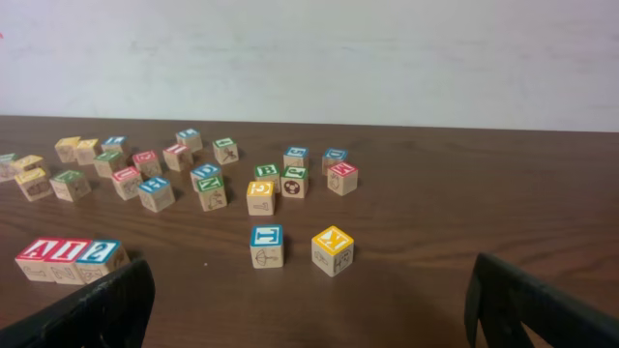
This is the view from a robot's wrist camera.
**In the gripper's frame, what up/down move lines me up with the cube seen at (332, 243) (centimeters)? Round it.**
down: 11 cm

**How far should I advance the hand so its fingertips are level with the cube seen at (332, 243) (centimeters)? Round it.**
17 cm

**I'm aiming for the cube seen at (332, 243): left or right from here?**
right

